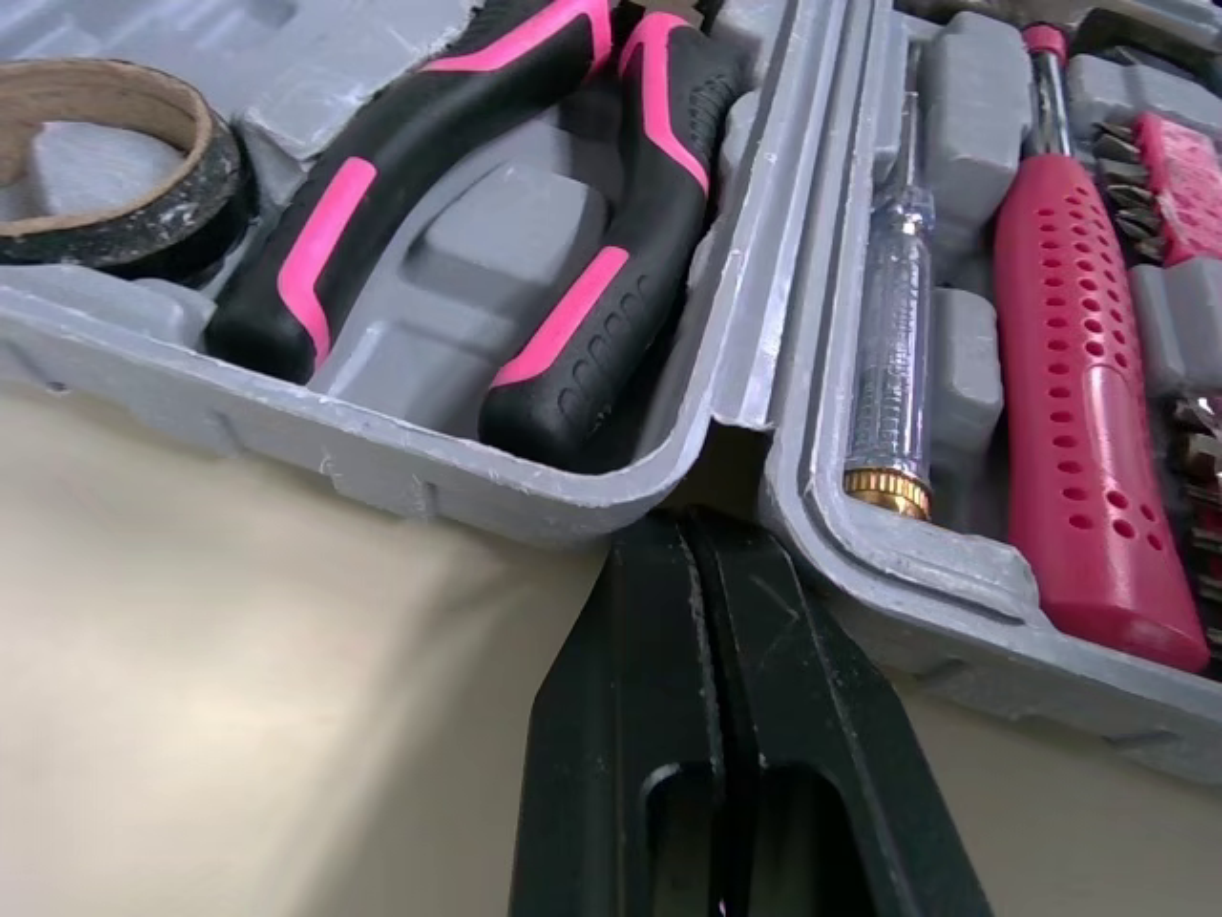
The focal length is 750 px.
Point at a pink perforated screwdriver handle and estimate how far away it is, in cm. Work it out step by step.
Position in the image: (1098, 365)
Edge pixels: (1010, 436), (1142, 407)
Size in the image = sqrt((1142 - 1010)**2 + (436 - 407)**2) = 135 px
True size ~ 1.9 cm
Depth = focal length * true size / size in the image = 750 * 1.9 / 135 = 10.6 cm
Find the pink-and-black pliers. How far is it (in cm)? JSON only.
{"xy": [604, 310], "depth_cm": 8.8}
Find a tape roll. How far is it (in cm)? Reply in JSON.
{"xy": [105, 161], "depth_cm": 9.5}
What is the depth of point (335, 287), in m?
0.088
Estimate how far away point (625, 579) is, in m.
0.075
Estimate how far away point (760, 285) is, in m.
0.094
